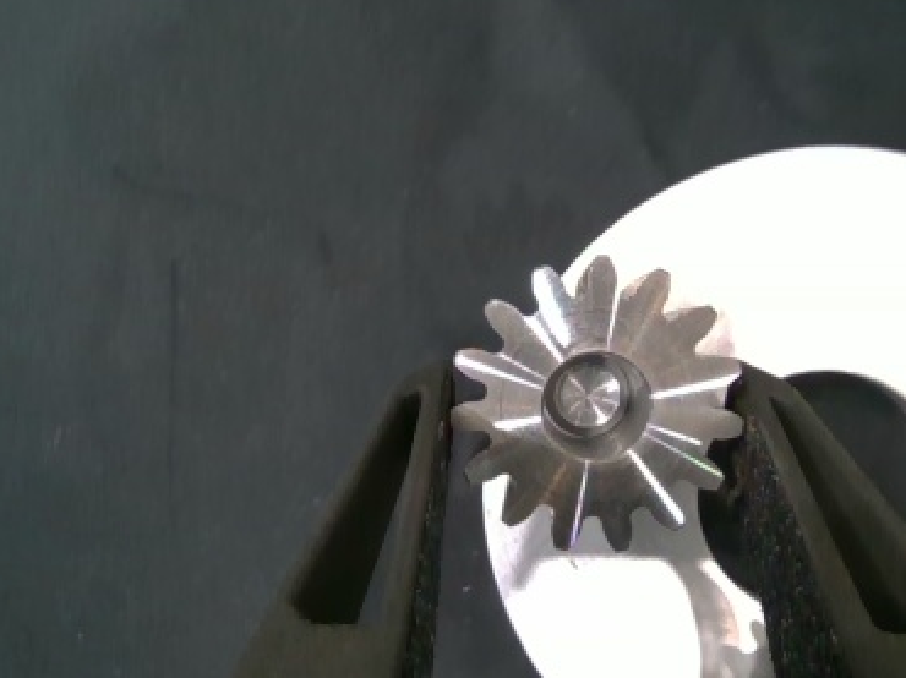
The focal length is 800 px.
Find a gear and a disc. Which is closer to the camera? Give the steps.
Gear: at (601, 414), depth ≈ 11.4 cm
Disc: at (828, 241), depth ≈ 15.6 cm
Comparison: 11.4 < 15.6
Closer to the camera: gear
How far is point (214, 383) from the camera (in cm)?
17.1
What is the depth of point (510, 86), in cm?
16.4
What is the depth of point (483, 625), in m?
0.17
